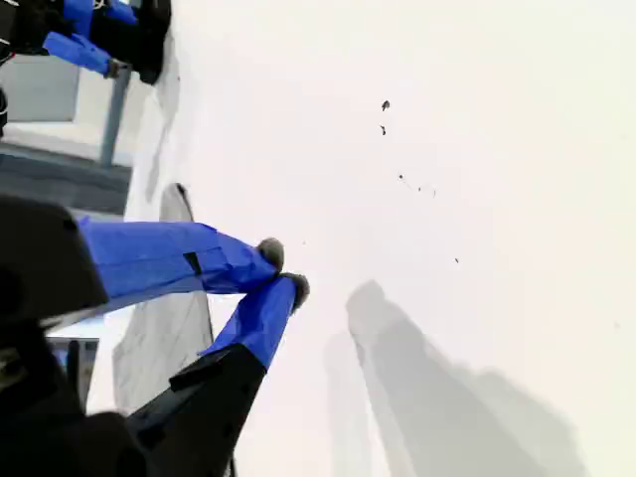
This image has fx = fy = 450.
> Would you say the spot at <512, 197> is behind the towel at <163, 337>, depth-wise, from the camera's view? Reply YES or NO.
NO
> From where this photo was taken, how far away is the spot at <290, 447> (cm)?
about 18.4 centimeters
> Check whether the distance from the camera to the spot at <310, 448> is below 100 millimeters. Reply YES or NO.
NO
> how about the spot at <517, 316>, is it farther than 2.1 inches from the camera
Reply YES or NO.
YES
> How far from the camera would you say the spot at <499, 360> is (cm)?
about 10.7 centimeters
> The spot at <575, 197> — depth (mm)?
about 96 millimeters
